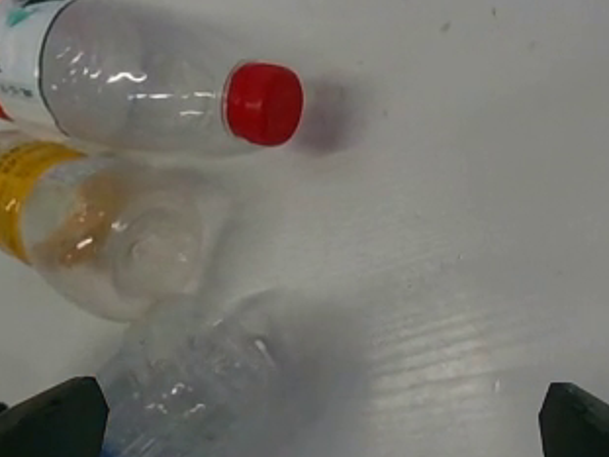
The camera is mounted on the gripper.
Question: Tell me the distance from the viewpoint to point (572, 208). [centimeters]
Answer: 28.6 cm.

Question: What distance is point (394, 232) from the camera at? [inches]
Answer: Its depth is about 12.4 in.

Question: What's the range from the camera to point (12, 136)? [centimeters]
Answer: Maybe 36.2 cm.

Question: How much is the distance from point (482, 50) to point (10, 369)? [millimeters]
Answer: I'd say 277 mm.

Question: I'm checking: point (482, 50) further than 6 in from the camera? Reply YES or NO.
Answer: YES

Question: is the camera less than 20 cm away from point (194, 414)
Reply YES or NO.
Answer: NO

